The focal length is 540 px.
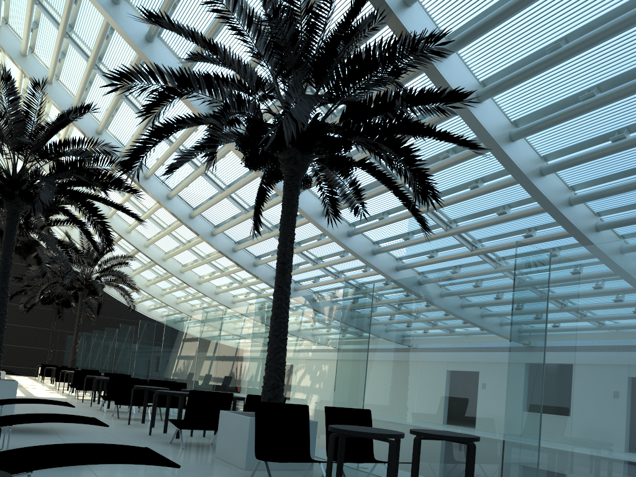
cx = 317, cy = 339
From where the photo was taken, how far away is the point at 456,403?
6.17 m

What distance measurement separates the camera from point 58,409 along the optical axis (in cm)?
1248

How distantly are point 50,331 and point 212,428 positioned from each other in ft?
85.7

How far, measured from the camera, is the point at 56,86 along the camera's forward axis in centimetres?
1674

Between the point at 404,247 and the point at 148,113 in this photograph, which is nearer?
the point at 148,113

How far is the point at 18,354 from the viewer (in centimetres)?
3247

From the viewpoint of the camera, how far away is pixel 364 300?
767cm

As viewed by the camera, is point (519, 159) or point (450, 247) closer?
point (519, 159)

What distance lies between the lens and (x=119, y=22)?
11.9m

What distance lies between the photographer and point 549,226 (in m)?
11.9

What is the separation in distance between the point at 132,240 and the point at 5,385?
1468 centimetres

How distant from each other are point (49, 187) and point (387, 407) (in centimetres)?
741

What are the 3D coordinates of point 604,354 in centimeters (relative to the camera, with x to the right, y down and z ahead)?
(252, 14, 477)

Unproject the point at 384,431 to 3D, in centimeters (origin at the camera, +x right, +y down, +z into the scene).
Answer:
(59, 82, 481)

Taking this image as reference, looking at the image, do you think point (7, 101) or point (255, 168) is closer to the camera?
point (255, 168)

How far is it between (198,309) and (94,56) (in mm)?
17372

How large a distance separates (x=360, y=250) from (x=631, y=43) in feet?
54.3

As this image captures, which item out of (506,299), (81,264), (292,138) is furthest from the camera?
(81,264)

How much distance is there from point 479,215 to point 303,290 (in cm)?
986

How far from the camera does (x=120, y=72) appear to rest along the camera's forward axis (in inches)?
253

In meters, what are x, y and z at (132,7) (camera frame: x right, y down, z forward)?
(-4.16, -7.45, 12.15)

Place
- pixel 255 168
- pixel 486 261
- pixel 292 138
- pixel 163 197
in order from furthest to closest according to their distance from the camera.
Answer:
1. pixel 163 197
2. pixel 486 261
3. pixel 255 168
4. pixel 292 138

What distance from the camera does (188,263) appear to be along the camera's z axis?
80.5 feet
